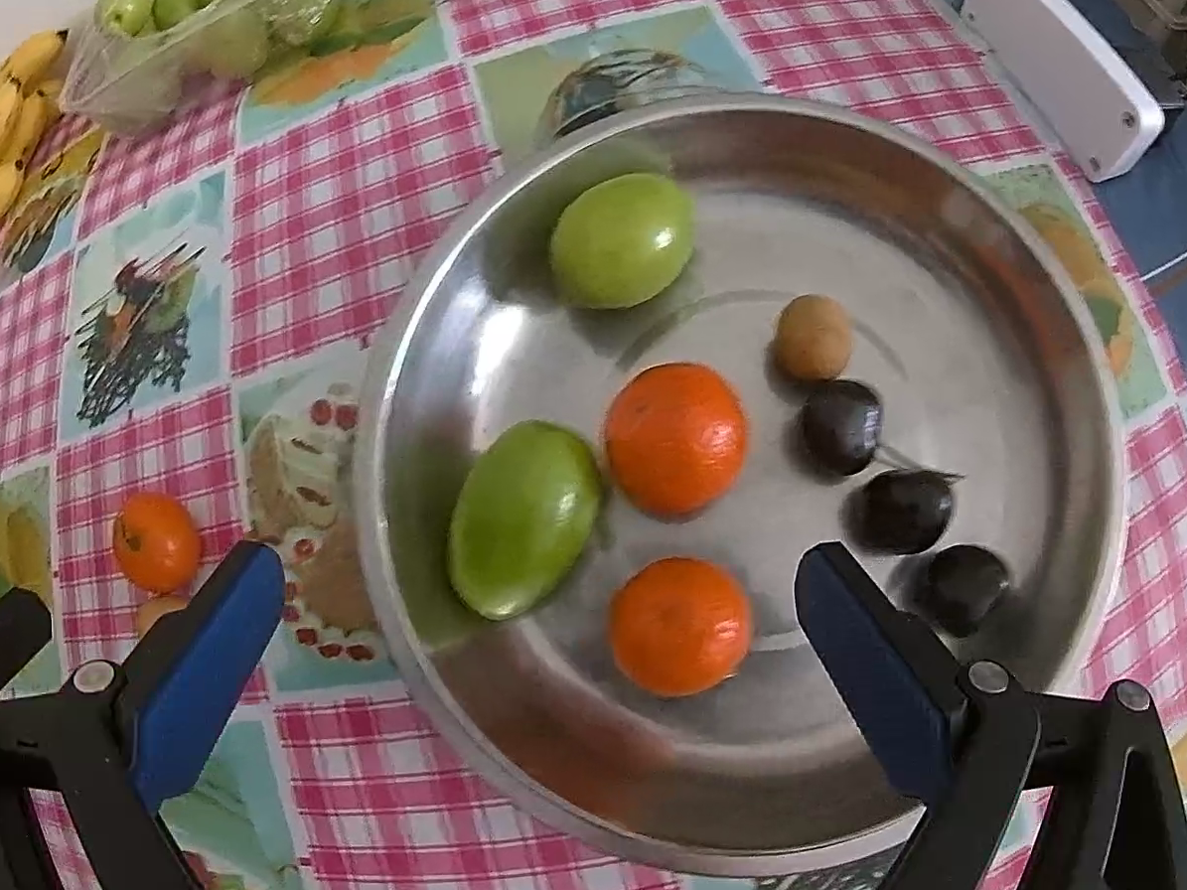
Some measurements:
- Left or right: which way does the tangerine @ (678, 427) travel to reach the steel plate @ (976, 347) in this shot?
= right
- in this photo, which way does the tangerine have to slide to end up at the dark fruit @ (961, 584): right or left?
= right
- Ignoring left and right, is the dark fruit @ (961, 584) up or down from the steel plate @ (976, 347) in the picture?
= down
- From what you can see, is the tangerine too wide to fit between fingers opened to 3.6 inches? (Y/N)
= N.
- Relative to the photo, should the tangerine be pushed down or up so it arrives at the dark fruit @ (961, 584)?
= down
